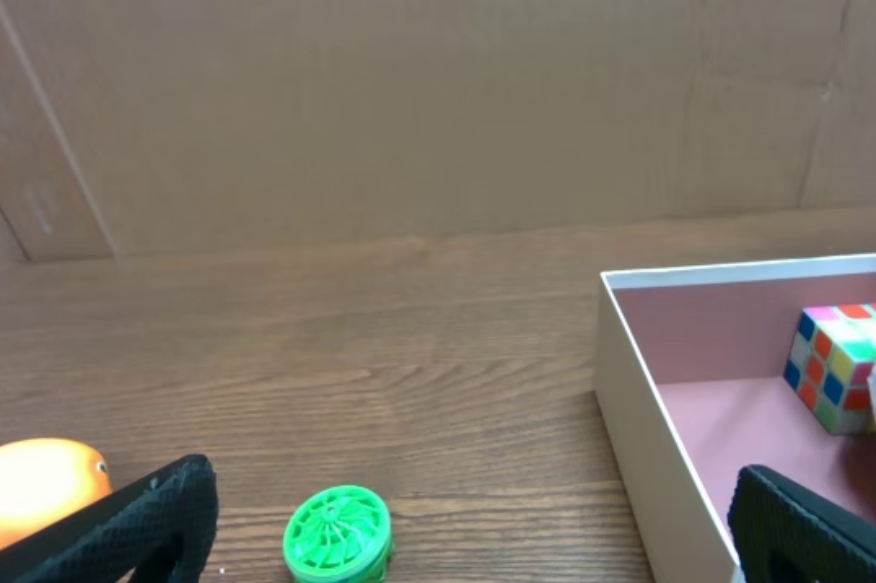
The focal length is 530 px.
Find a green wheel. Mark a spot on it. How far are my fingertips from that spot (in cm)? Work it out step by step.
Where the fingertips would meet: at (471, 482), depth ≈ 9.5 cm
Green wheel: at (339, 546), depth ≈ 24.5 cm
Ahead = object depth - fingertip depth = 24.5 - 9.5 = 15.0 cm
Right of the fingertips ≈ -6.3 cm
Down from the fingertips ≈ 8.4 cm
Total distance = √(ahead² + right² + down²) = √(15.0² + (-6.3)² + 8.4²) = 18.3 cm
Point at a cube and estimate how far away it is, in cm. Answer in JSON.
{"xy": [842, 333], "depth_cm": 30.5}
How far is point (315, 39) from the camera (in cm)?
50.3
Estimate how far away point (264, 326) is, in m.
0.464
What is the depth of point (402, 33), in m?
0.502
